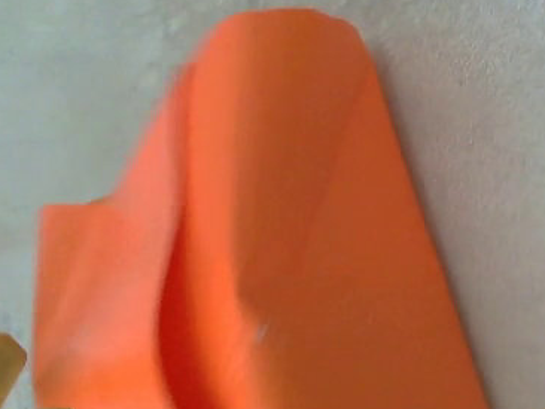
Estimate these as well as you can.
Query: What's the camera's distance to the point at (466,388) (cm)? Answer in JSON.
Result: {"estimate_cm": 14.7}
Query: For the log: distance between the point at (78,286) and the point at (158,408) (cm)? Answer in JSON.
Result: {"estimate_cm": 6.9}
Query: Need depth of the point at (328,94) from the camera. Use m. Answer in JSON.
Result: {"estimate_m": 0.144}
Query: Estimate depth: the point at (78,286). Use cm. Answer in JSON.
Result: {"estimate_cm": 19.6}
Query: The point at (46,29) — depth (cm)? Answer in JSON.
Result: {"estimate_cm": 33.0}
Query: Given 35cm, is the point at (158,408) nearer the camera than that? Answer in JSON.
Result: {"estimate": true}
